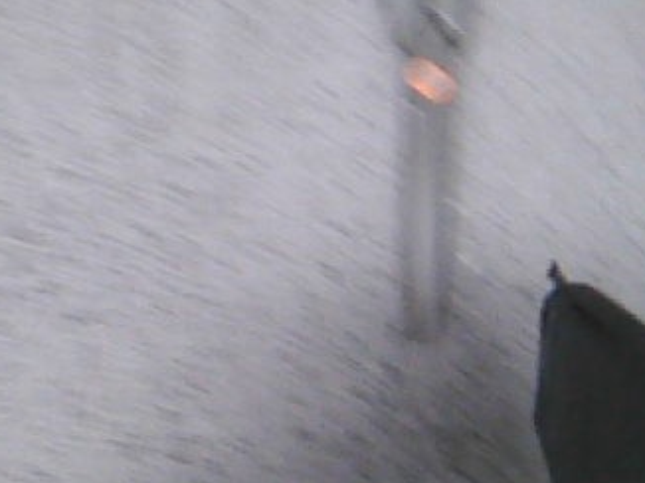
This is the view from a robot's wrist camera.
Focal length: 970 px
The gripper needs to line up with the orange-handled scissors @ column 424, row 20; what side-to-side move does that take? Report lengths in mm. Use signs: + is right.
61
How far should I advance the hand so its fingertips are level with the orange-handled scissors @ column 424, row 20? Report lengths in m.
0.195
